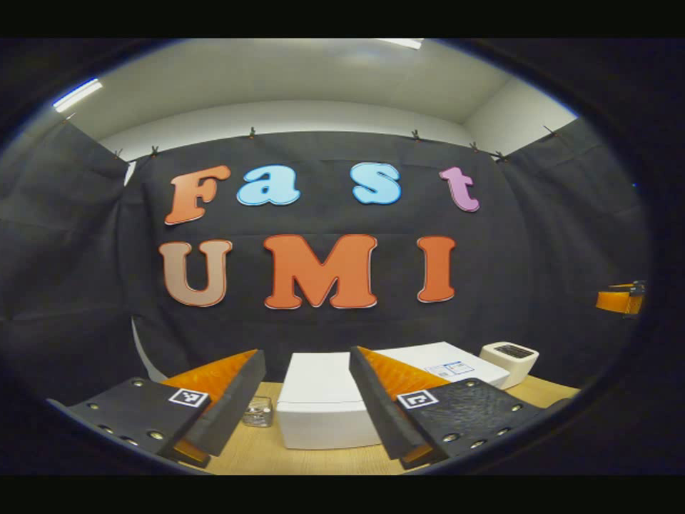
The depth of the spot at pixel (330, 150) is 76.2 cm.
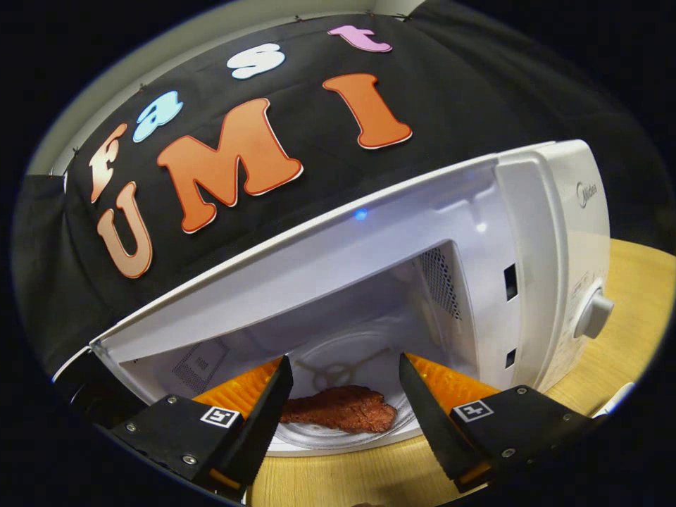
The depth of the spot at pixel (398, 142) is 48.1 cm.
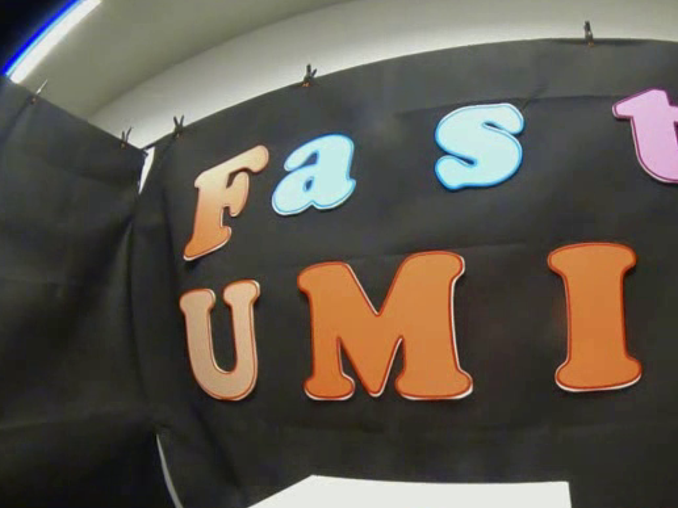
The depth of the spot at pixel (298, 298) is 88.9 cm.
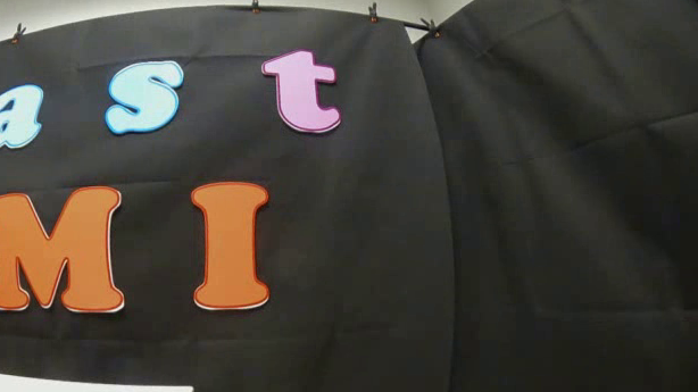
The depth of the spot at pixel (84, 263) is 58.3 cm.
